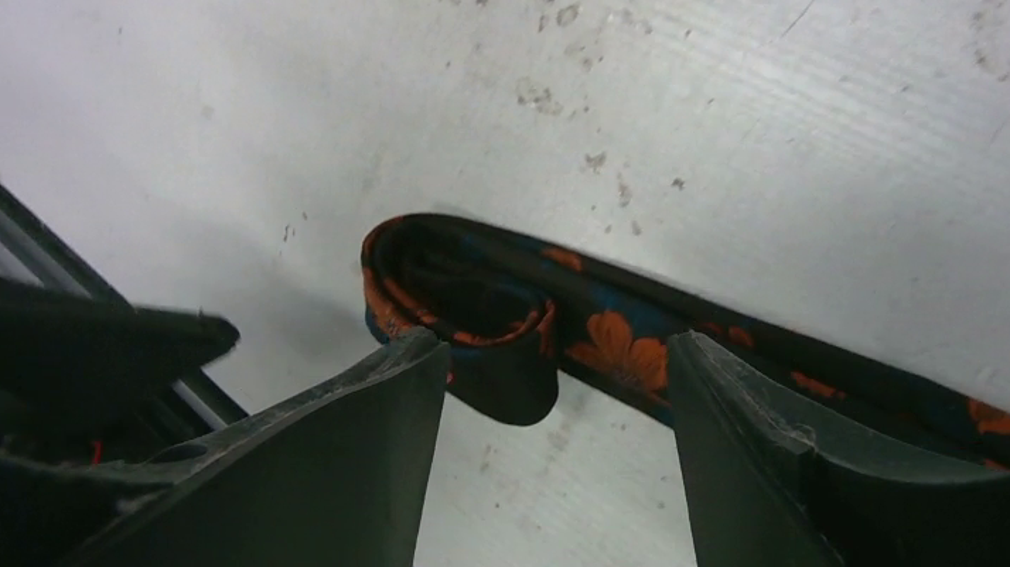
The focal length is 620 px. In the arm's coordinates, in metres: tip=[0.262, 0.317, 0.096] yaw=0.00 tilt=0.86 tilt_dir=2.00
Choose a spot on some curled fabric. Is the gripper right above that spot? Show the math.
Curled fabric: pixel (538, 311)
Where the gripper would land: (656, 292)
Error right in the image ≈ -0.035 m
Error up in the image ≈ -0.006 m
Image right, in the arm's axes = (cos(yaw), sin(yaw)) = (cos(0.00), sin(0.00)) = (1.000, 0.000)
Image up, in the arm's axes = (-sin(yaw), cos(yaw)) = (0.000, 1.000)
Move = error right × image right + error up × image up = -0.035 × (1.000, 0.000) + (-0.006) × (0.000, 1.000) = (-0.035, -0.006) m
New position = tip + move = (0.262, 0.317) + (-0.035, -0.006) = (0.227, 0.311) m
Distance to move = √((-0.035)² + (-0.006)²) = 0.036 m
Lined up (within 0.02 m)? 0.036 ≥ 0.02, so no
